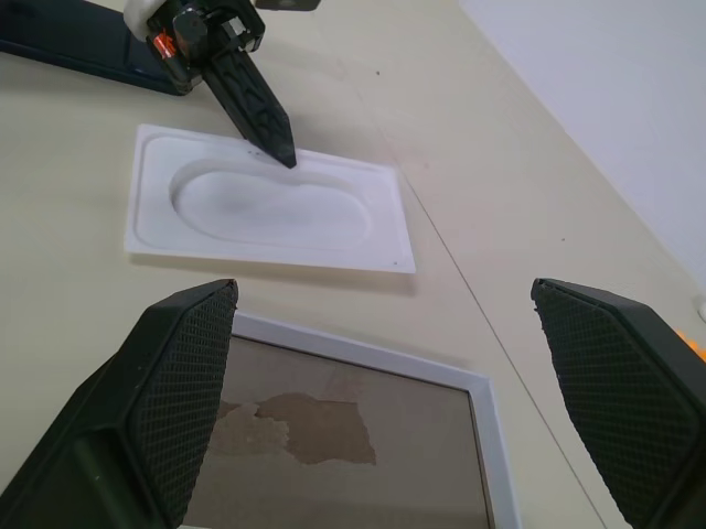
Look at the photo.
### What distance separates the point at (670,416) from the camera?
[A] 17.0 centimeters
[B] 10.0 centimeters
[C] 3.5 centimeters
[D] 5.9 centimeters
D

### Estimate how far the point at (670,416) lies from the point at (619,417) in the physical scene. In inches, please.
0.4 inches

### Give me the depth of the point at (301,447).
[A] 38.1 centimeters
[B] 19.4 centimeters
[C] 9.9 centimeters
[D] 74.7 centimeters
B

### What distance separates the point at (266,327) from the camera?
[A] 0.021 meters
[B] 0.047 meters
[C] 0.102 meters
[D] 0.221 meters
D

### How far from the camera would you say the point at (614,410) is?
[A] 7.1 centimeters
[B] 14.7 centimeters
A

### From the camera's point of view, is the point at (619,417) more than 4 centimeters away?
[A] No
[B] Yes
B

